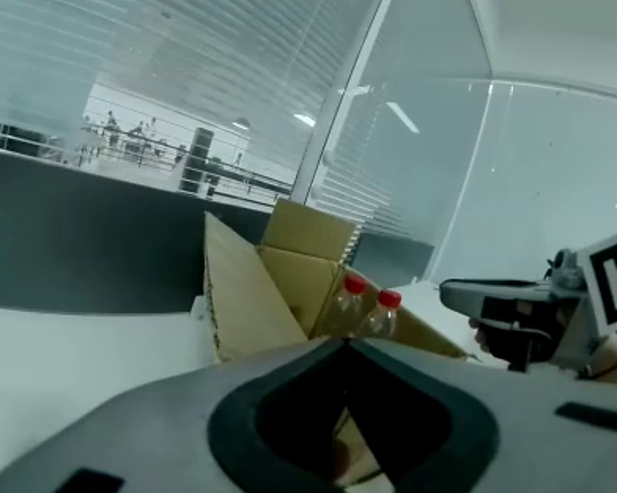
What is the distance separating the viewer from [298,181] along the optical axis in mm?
604

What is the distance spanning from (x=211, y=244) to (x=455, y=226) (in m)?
1.597

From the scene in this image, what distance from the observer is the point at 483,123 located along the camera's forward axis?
48.93 inches

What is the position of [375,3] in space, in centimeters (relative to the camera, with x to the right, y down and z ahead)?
(17.1, -69.9, 46.0)

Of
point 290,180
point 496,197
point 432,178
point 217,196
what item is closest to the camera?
point 217,196

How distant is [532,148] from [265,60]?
1.651 meters

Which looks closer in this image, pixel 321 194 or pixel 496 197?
pixel 321 194

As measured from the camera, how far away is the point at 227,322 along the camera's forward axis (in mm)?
133

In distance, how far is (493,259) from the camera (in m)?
1.229

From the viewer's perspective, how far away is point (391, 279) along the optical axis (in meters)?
1.052

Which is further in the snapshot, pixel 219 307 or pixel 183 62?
pixel 183 62

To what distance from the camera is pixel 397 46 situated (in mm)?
570

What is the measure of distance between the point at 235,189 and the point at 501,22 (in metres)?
1.830

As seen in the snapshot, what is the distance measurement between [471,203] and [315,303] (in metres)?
1.404

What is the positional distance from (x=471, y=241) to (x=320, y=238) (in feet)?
4.469

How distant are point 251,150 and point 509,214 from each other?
1528 mm

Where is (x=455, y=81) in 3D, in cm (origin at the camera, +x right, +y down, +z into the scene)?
(71.2, -81.2, 85.9)

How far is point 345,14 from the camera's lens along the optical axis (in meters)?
0.446

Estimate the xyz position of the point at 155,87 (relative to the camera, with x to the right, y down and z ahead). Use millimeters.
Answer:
(-283, -271, 336)

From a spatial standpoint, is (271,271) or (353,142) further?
(353,142)

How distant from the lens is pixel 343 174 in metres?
0.655

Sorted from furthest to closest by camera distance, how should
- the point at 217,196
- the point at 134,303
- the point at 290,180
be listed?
the point at 290,180 > the point at 217,196 > the point at 134,303

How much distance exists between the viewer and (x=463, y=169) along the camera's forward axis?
1282 millimetres
